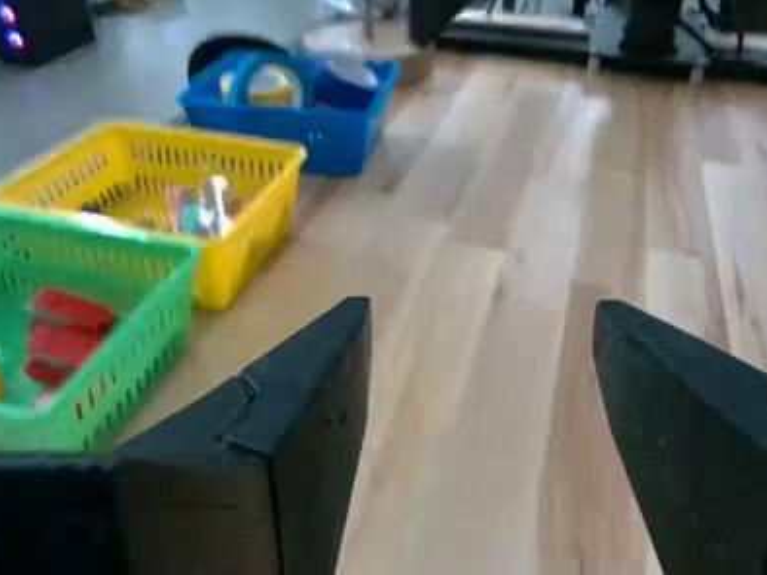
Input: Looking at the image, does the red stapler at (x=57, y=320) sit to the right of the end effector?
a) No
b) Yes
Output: a
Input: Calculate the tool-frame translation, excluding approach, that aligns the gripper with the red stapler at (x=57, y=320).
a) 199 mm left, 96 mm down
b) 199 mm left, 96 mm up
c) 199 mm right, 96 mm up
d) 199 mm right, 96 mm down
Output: a
